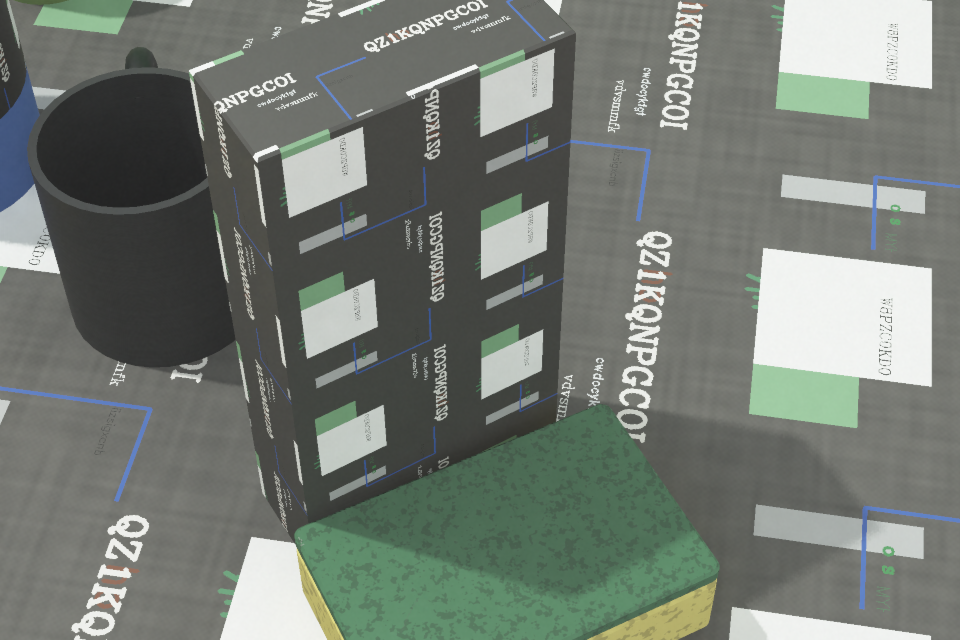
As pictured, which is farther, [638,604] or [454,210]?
[638,604]

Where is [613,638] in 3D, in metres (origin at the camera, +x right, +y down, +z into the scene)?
(0.039, 0.094, 0.504)

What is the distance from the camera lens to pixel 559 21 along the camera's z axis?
17.09 inches

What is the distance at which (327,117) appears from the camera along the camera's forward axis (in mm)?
411

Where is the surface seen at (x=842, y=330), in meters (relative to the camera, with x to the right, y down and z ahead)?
(0.129, 0.004, 0.609)

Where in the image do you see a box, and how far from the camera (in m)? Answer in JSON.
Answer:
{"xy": [391, 238], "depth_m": 0.448}

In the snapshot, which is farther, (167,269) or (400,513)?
(167,269)

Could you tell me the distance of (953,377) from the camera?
59.5cm

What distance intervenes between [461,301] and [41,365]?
0.621 feet

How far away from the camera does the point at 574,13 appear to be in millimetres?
722

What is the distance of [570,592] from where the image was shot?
0.501 m

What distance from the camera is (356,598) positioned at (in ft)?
1.640

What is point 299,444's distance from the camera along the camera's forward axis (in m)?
0.488

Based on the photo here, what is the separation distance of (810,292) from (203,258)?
218mm

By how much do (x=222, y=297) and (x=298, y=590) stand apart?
0.356 feet

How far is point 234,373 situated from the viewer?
597mm

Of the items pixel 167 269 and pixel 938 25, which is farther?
pixel 938 25

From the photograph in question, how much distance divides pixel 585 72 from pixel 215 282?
7.82 inches
